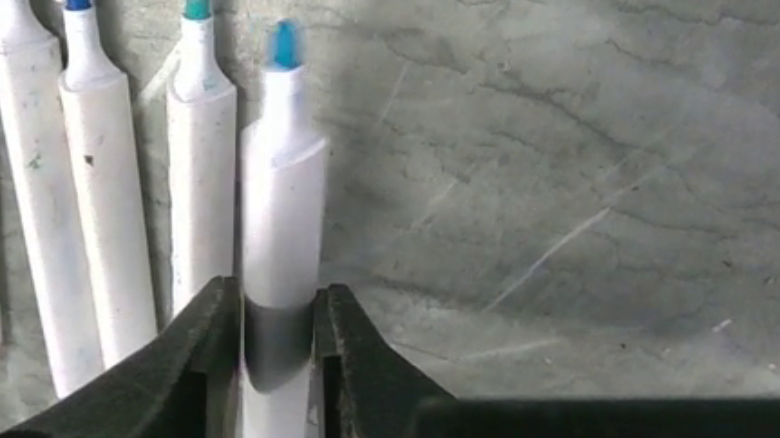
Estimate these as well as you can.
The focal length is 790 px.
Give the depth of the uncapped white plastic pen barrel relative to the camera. 5.2 inches
